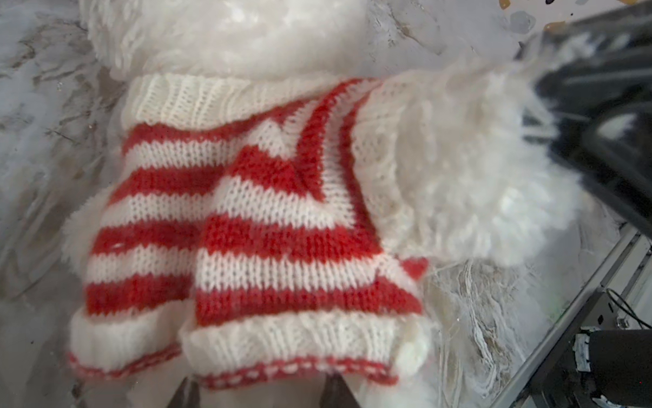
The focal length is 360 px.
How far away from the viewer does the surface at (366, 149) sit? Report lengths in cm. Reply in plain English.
Seen from the camera, the surface at (366, 149) lies at a depth of 8.6 centimetres.

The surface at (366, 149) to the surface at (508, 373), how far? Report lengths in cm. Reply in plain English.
The direct distance between the surface at (366, 149) and the surface at (508, 373) works out to 34.3 centimetres.

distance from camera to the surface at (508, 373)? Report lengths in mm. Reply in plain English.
The camera is separated from the surface at (508, 373) by 358 millimetres.

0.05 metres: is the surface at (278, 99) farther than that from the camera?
Yes.

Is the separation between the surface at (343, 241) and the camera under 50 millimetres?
No.

